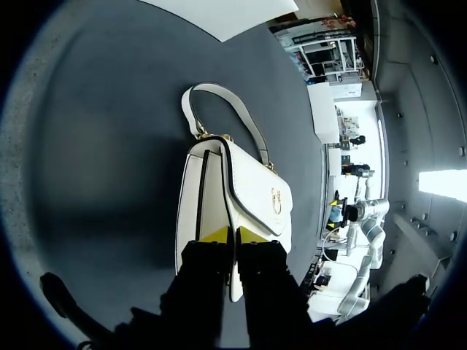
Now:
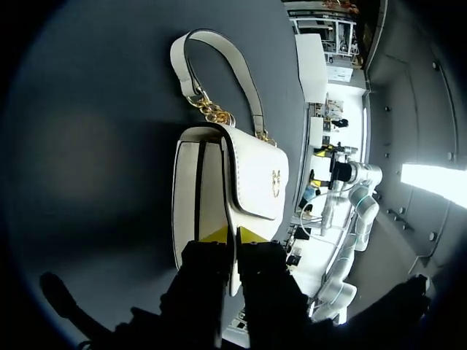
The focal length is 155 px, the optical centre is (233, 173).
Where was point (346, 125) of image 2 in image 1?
[363, 141]
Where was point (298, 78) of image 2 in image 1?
[313, 130]
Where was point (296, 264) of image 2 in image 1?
[326, 284]
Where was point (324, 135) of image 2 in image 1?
[344, 156]
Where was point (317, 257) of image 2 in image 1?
[346, 276]
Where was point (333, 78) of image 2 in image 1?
[345, 95]
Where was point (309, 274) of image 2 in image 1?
[338, 293]
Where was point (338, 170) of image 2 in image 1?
[349, 213]
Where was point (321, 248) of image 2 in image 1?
[350, 266]
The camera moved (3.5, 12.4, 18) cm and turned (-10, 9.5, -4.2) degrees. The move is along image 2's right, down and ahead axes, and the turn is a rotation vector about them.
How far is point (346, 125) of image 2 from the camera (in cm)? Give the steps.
Match in image 1: (363, 141)
Lens distortion: too large to triangulate
Estimated depth ≈ 333.5 cm
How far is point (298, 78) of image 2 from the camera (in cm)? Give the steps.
Match in image 1: (313, 130)
Lens distortion: too large to triangulate
Estimated depth ≈ 62.0 cm
